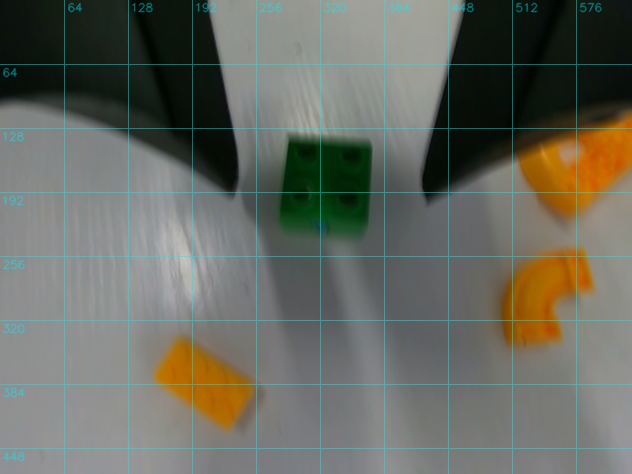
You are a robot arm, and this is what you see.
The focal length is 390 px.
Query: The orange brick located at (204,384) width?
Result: 0.7 inches or so.
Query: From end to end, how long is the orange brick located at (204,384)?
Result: Probably 1.3 inches.
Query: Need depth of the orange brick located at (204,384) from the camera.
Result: About 5.2 inches.
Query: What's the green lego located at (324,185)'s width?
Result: 1.2 inches
